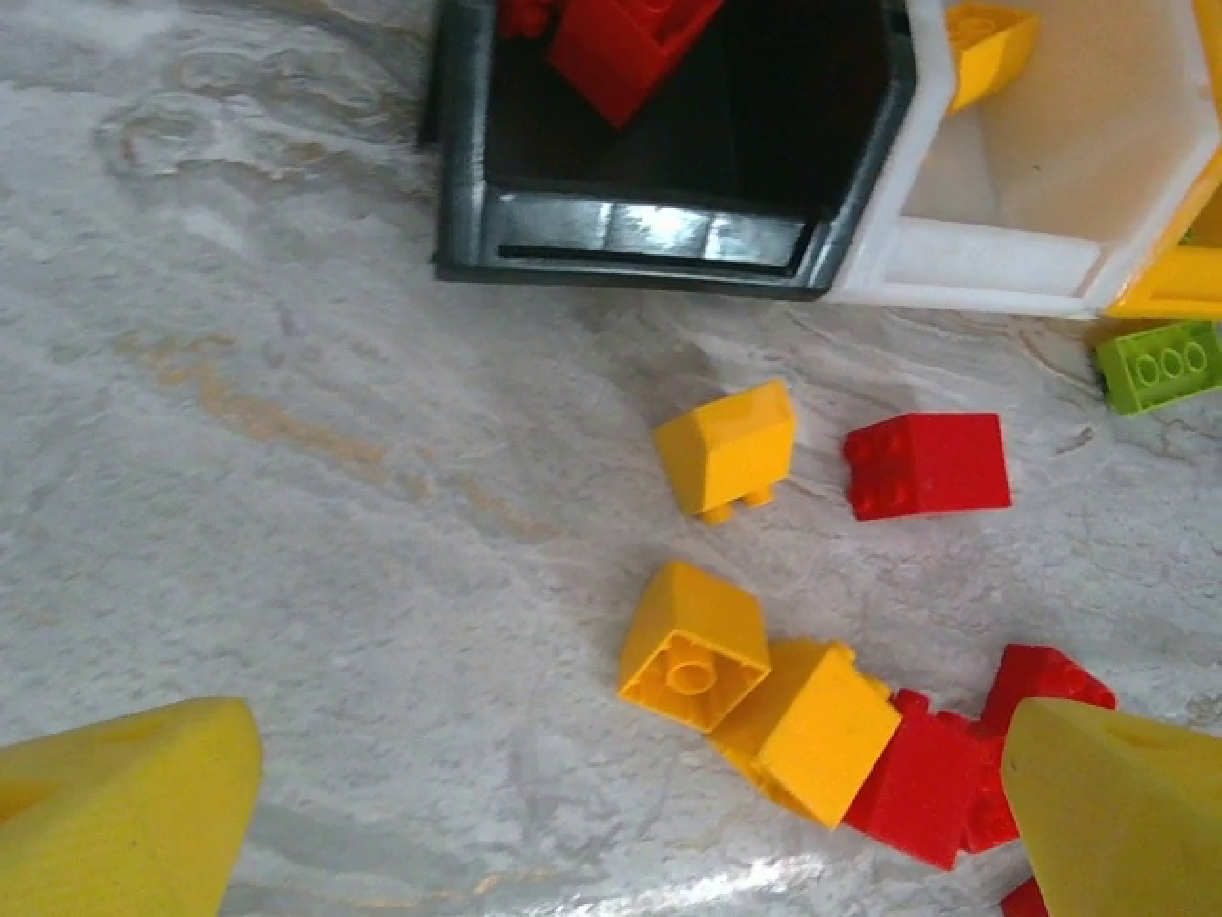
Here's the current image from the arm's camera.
Left/right direction to push the orange-yellow lego at column 728, row 449 to the white bin at column 1028, row 201: right.
The black plastic bin at column 736, row 182 sits, compared with the white bin at column 1028, row 201, to the left in the photo.
The way the white bin at column 1028, row 201 must go, vertically in the frame, to land at the orange-yellow lego at column 728, row 449 is down.
Vertical direction in the photo, the orange-yellow lego at column 728, row 449 to the black plastic bin at column 736, row 182: up.
